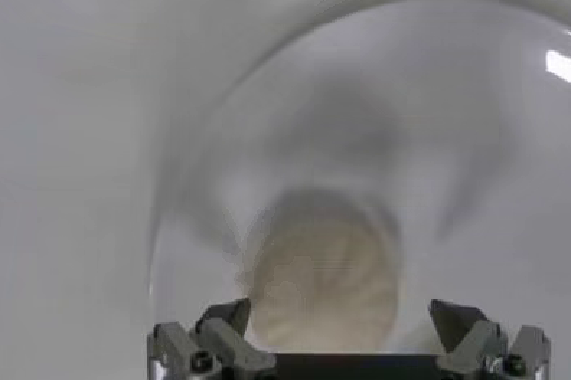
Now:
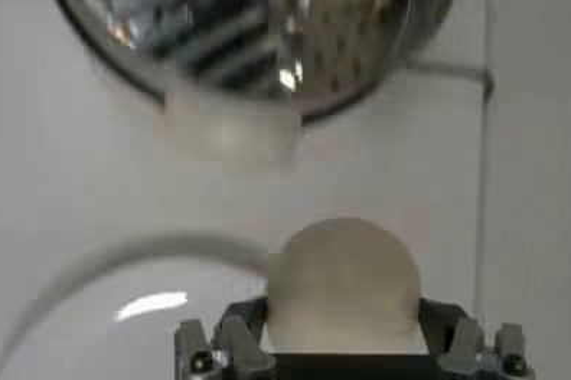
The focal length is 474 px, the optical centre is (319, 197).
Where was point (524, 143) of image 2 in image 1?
out of view
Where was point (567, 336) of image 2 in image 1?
out of view
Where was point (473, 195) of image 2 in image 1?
out of view
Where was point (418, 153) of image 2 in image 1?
out of view
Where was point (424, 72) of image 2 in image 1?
out of view
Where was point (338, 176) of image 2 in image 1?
out of view
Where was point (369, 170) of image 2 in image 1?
out of view
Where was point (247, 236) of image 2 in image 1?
out of view
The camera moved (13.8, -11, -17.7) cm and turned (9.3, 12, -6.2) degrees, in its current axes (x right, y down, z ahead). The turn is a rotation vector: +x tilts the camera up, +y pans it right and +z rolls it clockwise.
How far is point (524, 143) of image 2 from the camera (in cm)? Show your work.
Match in image 1: out of view, so can't triangulate
Depth ~ 52.6 cm
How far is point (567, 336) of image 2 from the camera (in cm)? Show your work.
Match in image 1: out of view, so can't triangulate
Depth ~ 43.5 cm
